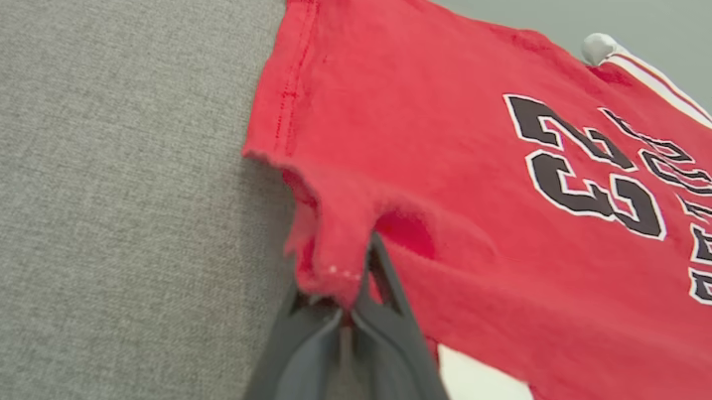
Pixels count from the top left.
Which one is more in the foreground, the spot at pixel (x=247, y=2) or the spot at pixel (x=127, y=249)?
spot at pixel (x=127, y=249)

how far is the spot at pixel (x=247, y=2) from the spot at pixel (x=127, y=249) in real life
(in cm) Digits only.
17.1

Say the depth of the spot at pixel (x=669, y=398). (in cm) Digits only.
16.9

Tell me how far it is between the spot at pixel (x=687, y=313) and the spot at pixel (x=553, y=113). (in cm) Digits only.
13.7

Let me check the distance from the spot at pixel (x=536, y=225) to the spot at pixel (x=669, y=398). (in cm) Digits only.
8.3

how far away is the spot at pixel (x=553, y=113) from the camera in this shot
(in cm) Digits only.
30.7

